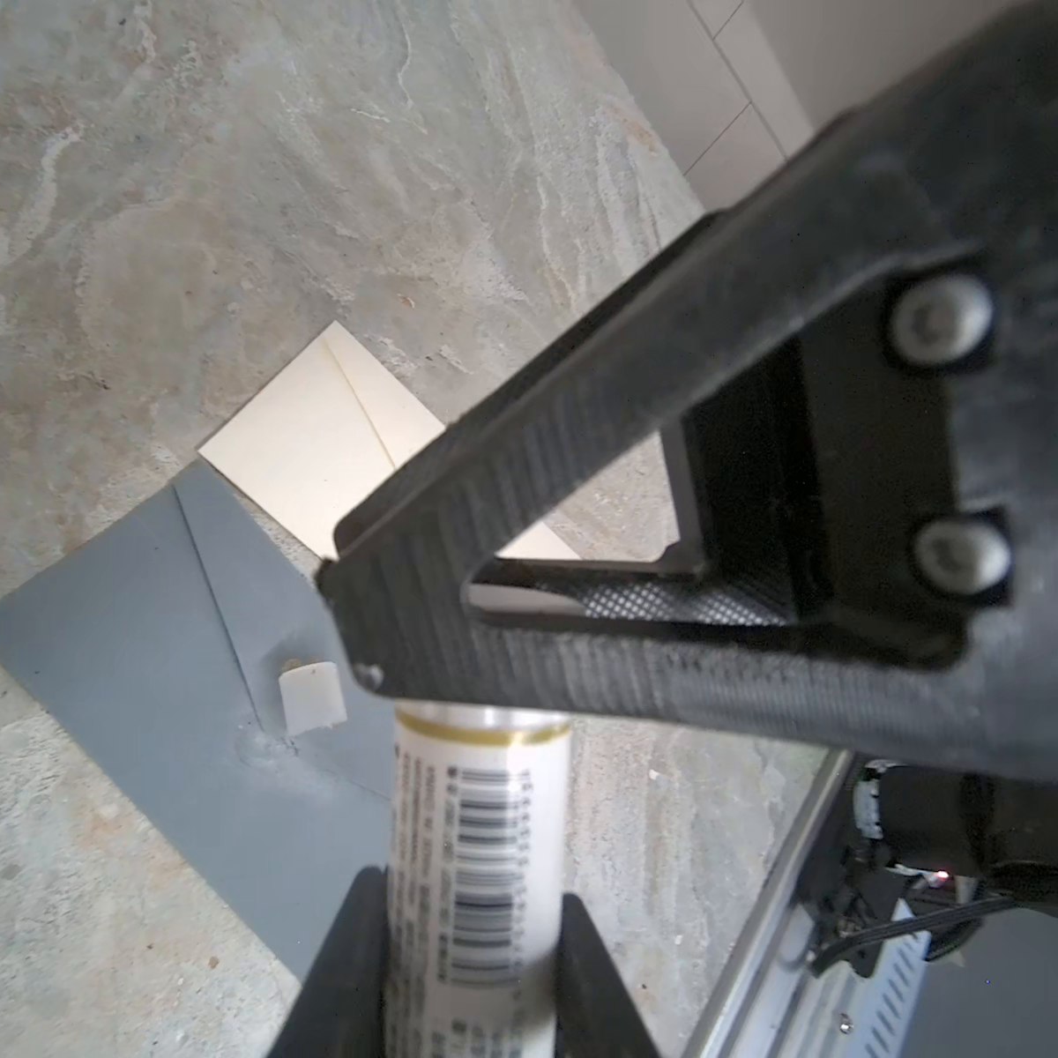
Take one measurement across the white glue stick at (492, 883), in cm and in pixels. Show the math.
Actual size ≈ 2.4 cm
Opposite edges: (387, 879), (563, 887)
Apparent size = √((563 − 387)² + (887 − 879)²) = 176 px
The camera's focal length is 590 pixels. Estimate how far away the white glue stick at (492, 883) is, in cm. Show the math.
Distance = focal length × actual size ÷ apparent size = 590 × 2.4 ÷ 176 = 8.0 cm
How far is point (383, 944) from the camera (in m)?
0.080
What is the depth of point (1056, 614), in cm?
5.8
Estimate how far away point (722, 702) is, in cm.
6.6
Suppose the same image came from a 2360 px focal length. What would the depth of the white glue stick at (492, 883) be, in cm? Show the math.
Distance = focal length × actual size ÷ apparent size = 2360 × 2.4 ÷ 176 = 32.2 cm
